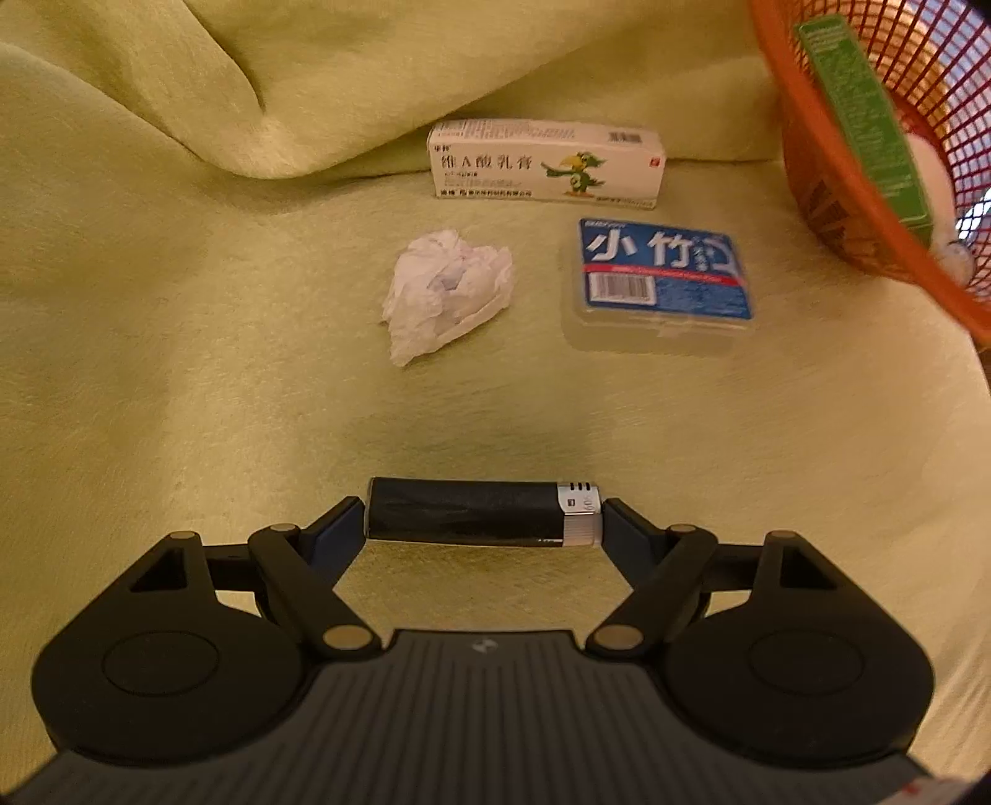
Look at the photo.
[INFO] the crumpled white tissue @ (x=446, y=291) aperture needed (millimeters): 64
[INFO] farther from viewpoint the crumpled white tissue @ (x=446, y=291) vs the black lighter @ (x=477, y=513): crumpled white tissue
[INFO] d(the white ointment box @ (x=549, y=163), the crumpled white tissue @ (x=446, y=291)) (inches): 3.8
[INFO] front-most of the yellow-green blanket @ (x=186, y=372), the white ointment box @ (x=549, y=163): yellow-green blanket
